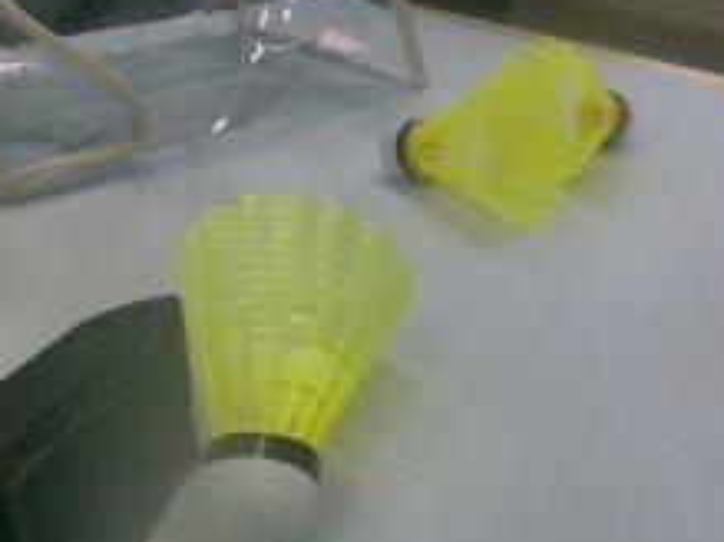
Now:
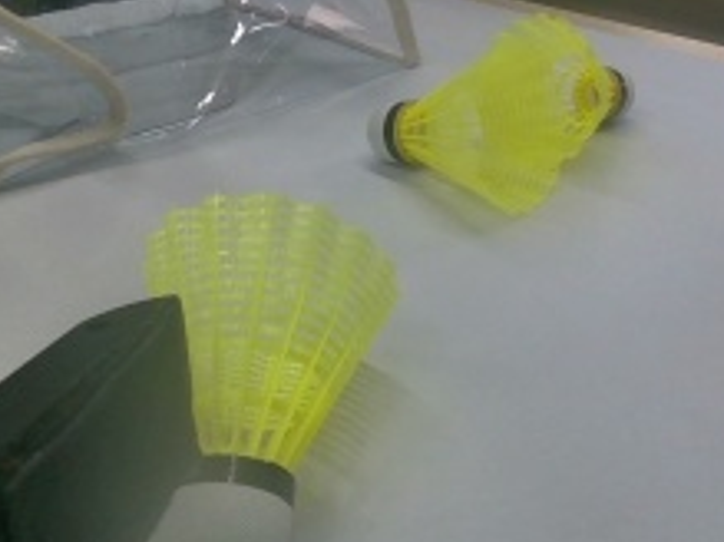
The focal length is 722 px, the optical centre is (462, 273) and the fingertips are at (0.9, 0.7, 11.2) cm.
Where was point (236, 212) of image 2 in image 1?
[267, 210]
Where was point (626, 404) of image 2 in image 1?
[630, 402]
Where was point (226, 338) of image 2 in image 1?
[257, 326]
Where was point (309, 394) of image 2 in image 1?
[333, 380]
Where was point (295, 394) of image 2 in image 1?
[321, 380]
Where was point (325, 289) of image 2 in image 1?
[350, 282]
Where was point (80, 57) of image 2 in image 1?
[109, 75]
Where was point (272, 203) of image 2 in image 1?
[301, 202]
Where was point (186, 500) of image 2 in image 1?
[217, 476]
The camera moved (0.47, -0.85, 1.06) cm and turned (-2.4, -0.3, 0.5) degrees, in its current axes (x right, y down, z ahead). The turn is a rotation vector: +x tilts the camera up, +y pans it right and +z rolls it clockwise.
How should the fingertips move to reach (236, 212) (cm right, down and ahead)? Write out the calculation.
Same point in image 1: (267, 210)
Lens distortion: small
With the camera's turn undone = (267, 210) rotated by (2.4, 0.3, -0.5) degrees = (270, 181)
Disparity in x = 270 − 236 = 34 px
Pixels from centre = 270 − 462 = -192 px
Depth = (focal length × move right − pixels from centre × move ahead) / disparity = (722 × 0.47 − (-192) × 1.06) / 34 = (339.34 − (-203.52)) / 34 = 542.86 / 34 = 16.0 cm
Right of the camera = (x − centre x) × depth / focal length = (236 − 462) × 16.0 / 722 = -5.0 cm
Down from the camera = (y − centre y) × depth / focal length = (212 − 273) × 16.0 / 722 = -1.4 cm
Offset = (right, down, depth) − fingertips = (-5.0, -1.4, 16.0) − (0.9, 0.7, 11.2) = (-5.9, -2.1, 4.8) cm
Is that point where the fingertips would close? no
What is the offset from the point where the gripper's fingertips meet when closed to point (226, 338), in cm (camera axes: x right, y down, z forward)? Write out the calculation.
Same point in image 1: (257, 326)
Lens distortion: small
With the camera's turn undone = (257, 326) rotated by (2.4, 0.3, -0.5) degrees = (262, 297)
Disparity in y = 297 − 338 = -41 px
Pixels from centre = 297 − 273 = 24 px
Depth = (focal length × move down − pixels from centre × move ahead) / disparity = (722 × (-0.85) − 24 × 1.06) / (-41) = (-613.7 − 25.44) / (-41) = -639.14 / (-41) = 15.6 cm
Right of the camera = (x − centre x) × depth / focal length = (226 − 462) × 15.6 / 722 = -5.1 cm
Down from the camera = (y − centre y) × depth / focal length = (338 − 273) × 15.6 / 722 = 1.4 cm
Offset = (right, down, depth) − fingertips = (-5.1, 1.4, 15.6) − (0.9, 0.7, 11.2) = (-6.0, 0.7, 4.4) cm
Is that point where the fingertips would close? no
